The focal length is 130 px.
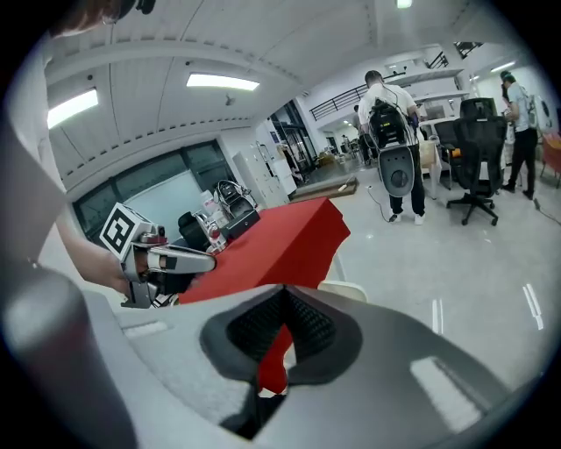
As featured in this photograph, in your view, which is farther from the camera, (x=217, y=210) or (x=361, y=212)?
(x=217, y=210)

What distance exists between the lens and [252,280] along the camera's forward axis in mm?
354

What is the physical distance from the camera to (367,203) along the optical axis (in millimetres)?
1961

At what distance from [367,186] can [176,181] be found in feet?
13.92

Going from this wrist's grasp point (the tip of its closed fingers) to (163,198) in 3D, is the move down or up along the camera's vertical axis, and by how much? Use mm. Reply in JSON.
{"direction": "up", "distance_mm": 509}

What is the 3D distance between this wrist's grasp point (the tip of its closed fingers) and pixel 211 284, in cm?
43.4

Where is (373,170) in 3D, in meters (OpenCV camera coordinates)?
(2.058, -1.125, 2.560)

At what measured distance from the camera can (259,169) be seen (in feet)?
10.43

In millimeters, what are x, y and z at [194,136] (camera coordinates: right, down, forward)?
(-2037, -1913, 2380)

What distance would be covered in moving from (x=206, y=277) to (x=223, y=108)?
3527 millimetres

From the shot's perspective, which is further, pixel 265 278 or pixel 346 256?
pixel 346 256

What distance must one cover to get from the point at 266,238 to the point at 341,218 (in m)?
0.44

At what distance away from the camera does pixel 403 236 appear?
1.07m

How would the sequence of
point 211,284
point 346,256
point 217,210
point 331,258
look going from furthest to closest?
point 217,210, point 346,256, point 331,258, point 211,284

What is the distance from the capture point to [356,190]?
2.64 m

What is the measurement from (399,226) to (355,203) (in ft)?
3.40

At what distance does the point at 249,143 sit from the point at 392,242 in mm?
4065

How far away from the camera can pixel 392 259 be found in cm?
95.4

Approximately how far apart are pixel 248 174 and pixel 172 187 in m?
1.80

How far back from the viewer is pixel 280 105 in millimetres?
2892

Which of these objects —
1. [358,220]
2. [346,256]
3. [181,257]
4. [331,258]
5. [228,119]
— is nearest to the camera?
[181,257]

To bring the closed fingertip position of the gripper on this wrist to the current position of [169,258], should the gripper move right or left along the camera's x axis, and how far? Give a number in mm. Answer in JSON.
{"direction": "left", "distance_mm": 162}

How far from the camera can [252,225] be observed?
0.85 meters

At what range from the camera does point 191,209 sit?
8.693ft

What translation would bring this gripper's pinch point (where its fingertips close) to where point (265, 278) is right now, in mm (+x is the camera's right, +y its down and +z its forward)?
(-44, 111, 245)

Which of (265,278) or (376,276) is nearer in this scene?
(265,278)

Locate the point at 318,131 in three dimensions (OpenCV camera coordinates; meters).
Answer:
(1.768, -4.419, 5.799)
